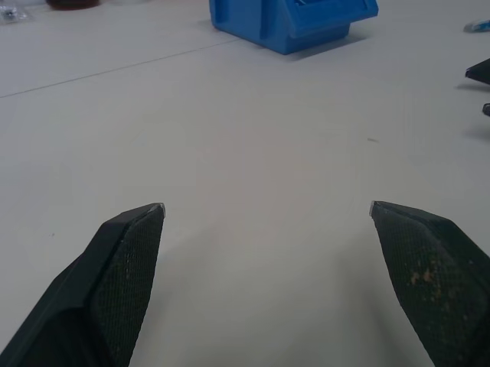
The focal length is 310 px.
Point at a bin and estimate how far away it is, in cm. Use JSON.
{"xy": [291, 30], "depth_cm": 27.8}
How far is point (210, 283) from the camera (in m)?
0.116
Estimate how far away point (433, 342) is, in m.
0.068
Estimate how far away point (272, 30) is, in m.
0.303
